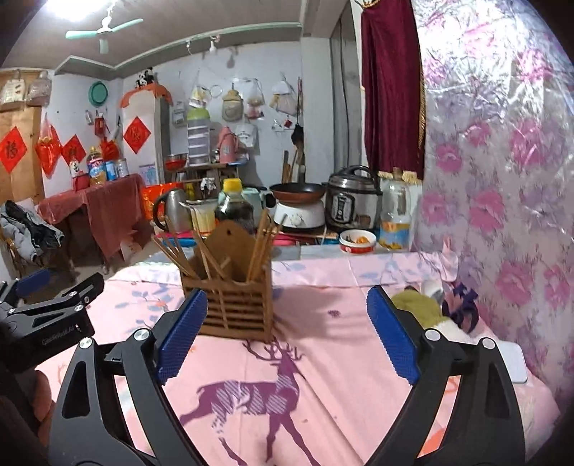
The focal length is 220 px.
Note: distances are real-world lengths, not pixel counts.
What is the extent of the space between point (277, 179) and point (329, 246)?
1.800 metres

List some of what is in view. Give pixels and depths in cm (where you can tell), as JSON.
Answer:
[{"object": "small bowl", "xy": [356, 241]}, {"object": "holder", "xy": [233, 305], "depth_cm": 32.8}]

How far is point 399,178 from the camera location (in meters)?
0.649

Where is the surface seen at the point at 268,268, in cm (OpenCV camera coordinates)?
(-3.0, 6.0, 33.3)

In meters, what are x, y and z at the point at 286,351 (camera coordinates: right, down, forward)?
(-0.002, 0.194, 0.313)

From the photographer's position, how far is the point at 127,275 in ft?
1.798

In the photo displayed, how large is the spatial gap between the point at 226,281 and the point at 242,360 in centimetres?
12.9

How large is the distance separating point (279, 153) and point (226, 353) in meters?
2.306

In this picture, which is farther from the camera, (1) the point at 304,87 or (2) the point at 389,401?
(1) the point at 304,87

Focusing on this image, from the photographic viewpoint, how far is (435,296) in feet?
1.258

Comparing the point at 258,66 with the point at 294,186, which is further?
the point at 258,66

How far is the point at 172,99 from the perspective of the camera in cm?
208.0

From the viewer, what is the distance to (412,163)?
591 millimetres

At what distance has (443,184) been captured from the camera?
50.5 cm

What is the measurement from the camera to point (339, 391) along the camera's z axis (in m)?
0.227

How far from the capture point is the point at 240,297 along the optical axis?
32.3cm

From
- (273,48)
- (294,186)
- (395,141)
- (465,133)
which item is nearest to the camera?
(465,133)

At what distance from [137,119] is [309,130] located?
194.2cm
